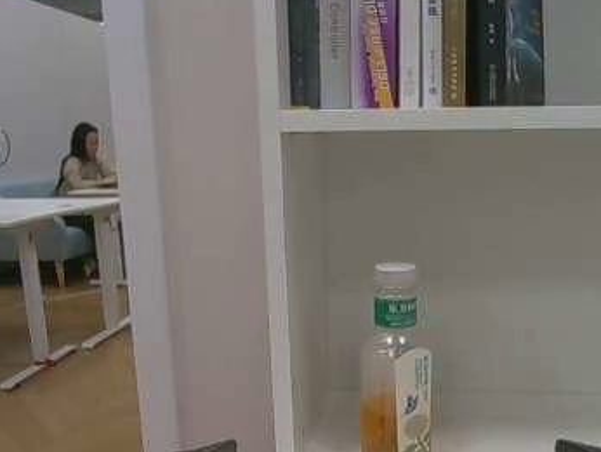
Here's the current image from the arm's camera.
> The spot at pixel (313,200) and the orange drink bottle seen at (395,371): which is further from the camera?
I think the spot at pixel (313,200).
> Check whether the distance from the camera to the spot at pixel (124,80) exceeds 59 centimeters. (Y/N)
Y.
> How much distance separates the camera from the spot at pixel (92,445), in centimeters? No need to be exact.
I'd estimate 246 centimeters.
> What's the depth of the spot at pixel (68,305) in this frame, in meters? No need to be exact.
I'd estimate 4.56 meters.
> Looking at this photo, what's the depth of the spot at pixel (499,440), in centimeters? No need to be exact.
The spot at pixel (499,440) sits about 71 centimeters away.
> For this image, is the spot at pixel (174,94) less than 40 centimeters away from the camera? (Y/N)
N.
